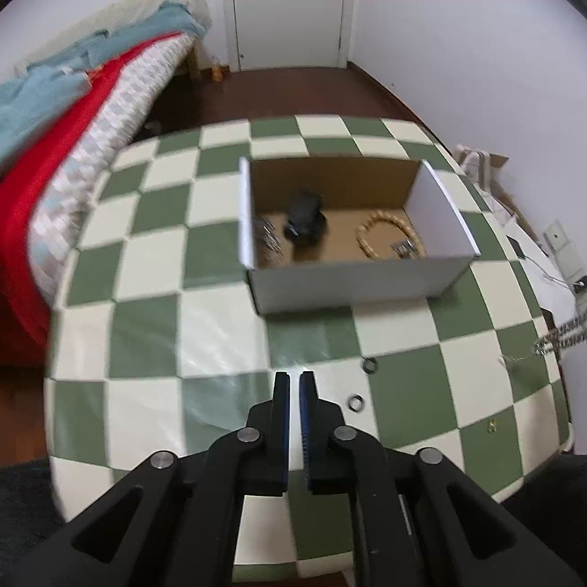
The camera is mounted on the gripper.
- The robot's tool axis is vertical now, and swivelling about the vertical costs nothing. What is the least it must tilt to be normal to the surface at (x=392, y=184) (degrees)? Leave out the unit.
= 86
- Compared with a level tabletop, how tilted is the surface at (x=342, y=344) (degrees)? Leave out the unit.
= 0
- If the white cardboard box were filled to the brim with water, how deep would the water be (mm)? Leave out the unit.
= 71
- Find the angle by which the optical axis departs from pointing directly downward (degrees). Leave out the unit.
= 27
